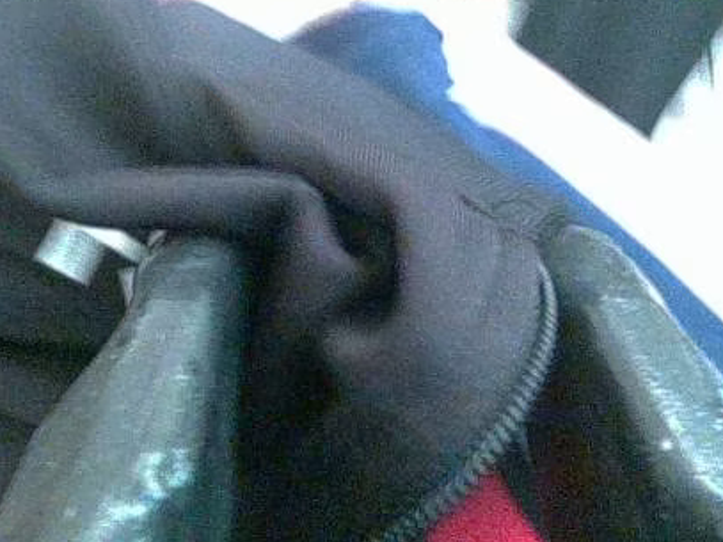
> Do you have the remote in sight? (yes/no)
No.
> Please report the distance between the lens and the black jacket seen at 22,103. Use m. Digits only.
0.085
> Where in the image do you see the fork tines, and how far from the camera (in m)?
Not in the image.
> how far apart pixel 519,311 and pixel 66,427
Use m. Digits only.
0.044
